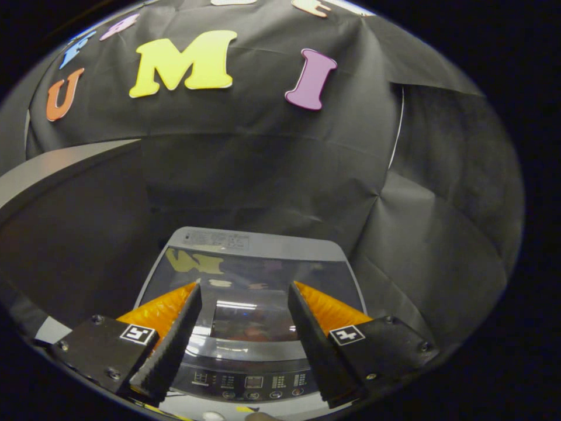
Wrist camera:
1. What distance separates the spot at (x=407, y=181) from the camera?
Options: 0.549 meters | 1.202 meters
0.549 meters
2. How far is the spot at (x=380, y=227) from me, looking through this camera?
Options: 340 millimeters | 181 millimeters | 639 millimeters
639 millimeters
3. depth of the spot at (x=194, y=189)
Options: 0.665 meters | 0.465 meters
0.665 meters
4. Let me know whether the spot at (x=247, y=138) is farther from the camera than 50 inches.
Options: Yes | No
No
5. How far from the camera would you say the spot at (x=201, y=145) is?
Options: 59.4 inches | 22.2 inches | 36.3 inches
22.2 inches
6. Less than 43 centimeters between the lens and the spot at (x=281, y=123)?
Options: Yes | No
No
